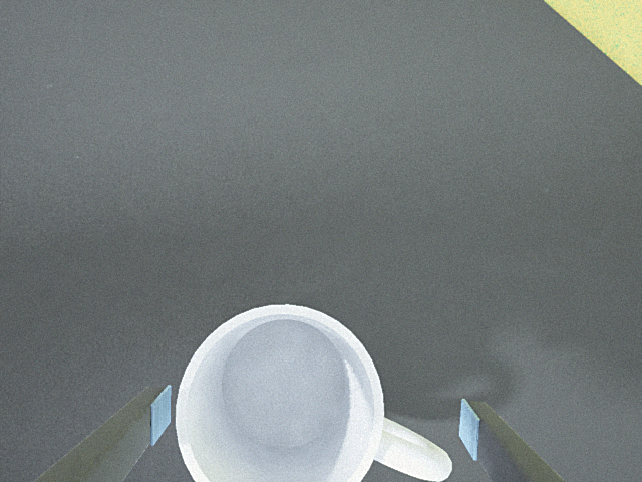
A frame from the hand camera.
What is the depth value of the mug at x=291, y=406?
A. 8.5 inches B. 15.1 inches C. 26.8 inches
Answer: A. 8.5 inches
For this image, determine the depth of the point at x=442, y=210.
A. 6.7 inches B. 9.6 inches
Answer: B. 9.6 inches
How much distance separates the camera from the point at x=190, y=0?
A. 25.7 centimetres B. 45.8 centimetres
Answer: A. 25.7 centimetres
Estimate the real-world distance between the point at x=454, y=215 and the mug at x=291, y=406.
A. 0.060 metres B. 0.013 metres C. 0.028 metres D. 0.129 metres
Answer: D. 0.129 metres
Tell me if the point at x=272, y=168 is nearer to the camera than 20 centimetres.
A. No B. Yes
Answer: A. No
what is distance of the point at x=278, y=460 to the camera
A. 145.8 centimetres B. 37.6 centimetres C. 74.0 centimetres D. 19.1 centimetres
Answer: D. 19.1 centimetres
